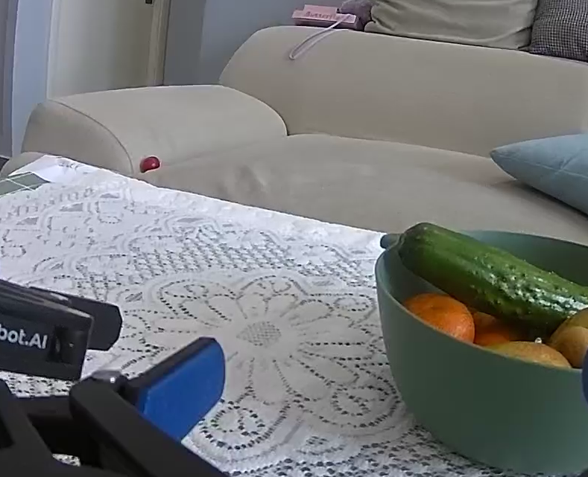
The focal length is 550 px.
Is it more than 1000 millimetres from the camera to pixel (316, 282)? -> nope
Please report the distance between the lens and pixel (327, 343). I need it in mm. Number only. -> 382
need distance pixel (264, 154) to pixel (300, 271)
I need it in mm. Number only. -> 518
